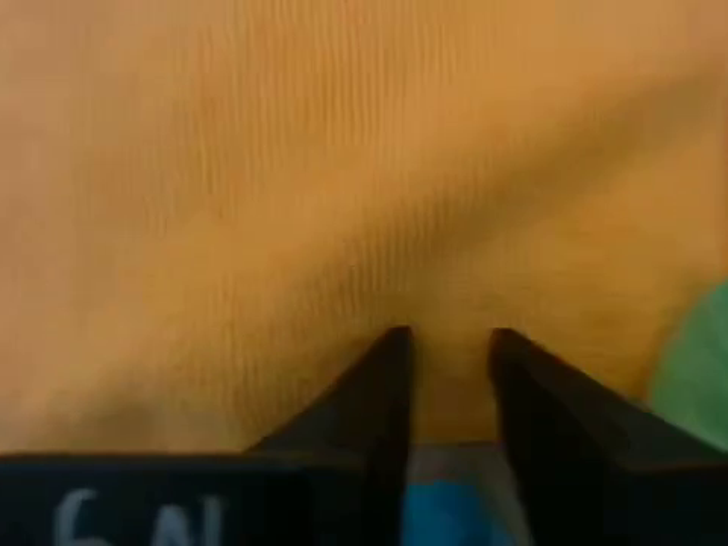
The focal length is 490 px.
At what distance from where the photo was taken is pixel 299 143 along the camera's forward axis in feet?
0.347

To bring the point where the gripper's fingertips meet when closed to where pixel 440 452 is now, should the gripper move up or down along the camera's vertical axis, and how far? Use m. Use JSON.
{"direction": "down", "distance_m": 0.021}

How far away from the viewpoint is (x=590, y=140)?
0.101m

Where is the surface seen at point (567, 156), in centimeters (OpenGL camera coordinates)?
(4.4, 2.5, -10.2)

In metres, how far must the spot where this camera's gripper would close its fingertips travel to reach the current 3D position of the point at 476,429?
0.017

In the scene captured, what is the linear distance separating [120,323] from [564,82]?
0.351ft

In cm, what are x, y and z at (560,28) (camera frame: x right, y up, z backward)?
(4.2, 5.2, -10.1)

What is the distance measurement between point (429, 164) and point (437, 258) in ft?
0.066

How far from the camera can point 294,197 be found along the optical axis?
0.106 meters

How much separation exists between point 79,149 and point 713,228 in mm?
137

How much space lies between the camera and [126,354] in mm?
108

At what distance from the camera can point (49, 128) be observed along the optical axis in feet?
0.357

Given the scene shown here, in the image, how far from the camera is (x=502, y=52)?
10.3 cm

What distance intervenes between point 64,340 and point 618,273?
0.120 m

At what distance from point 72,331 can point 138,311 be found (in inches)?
0.59

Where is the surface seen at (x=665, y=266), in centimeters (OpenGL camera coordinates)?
(6.7, 0.2, -10.3)

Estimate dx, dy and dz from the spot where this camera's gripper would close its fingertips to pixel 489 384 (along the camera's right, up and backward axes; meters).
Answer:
(0.007, -0.006, 0.000)

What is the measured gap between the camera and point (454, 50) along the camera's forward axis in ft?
0.341

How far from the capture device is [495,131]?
0.335 ft

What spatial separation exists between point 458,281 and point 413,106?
39mm

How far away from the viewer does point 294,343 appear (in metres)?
0.107

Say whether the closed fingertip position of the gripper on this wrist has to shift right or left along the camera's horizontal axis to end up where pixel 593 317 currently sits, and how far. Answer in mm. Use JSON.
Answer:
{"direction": "right", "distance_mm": 30}
